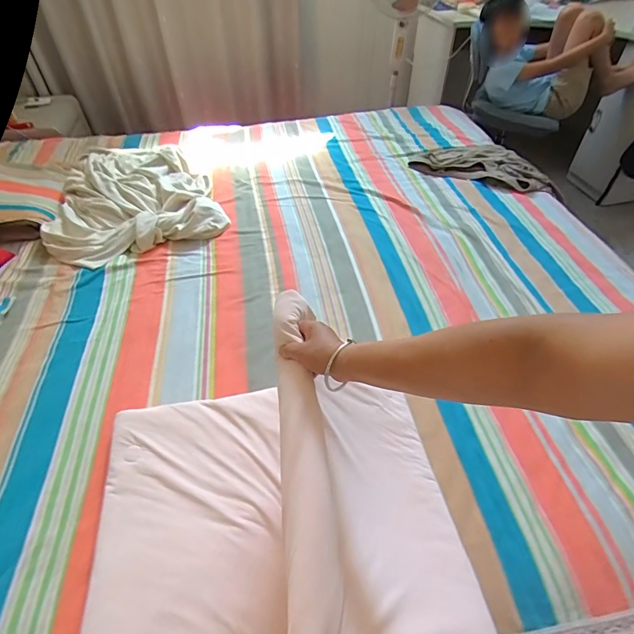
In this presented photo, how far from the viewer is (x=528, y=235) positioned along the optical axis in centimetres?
124.9

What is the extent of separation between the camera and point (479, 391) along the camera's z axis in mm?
398

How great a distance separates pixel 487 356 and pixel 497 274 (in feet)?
2.772

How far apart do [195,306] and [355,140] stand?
1132 millimetres

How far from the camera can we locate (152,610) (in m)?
0.599

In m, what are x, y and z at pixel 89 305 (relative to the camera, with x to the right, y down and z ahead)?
(-0.611, -0.031, 1.083)

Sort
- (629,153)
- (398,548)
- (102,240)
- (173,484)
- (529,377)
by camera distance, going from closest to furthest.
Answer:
1. (529,377)
2. (398,548)
3. (173,484)
4. (102,240)
5. (629,153)

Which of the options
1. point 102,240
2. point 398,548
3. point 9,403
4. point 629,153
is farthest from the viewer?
point 629,153

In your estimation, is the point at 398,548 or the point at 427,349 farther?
the point at 398,548

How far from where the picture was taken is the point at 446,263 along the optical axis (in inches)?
46.50

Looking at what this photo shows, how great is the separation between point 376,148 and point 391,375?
4.889 ft

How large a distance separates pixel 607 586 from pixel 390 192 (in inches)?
47.57

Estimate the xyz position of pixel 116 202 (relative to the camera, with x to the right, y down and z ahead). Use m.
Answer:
(-0.658, -0.374, 1.321)

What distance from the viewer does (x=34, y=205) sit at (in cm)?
135.2

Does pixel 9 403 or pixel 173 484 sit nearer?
pixel 173 484

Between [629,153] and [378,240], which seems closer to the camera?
[378,240]

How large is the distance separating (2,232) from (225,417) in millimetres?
1021

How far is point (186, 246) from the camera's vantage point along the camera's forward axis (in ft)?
4.167

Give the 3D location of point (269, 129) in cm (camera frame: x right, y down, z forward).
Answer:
(-22.9, -90.1, 193.5)

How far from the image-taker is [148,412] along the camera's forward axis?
82.6 cm

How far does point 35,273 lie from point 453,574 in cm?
128.1

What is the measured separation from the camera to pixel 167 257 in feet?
4.027

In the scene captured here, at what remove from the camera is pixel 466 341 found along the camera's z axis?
39.7 centimetres
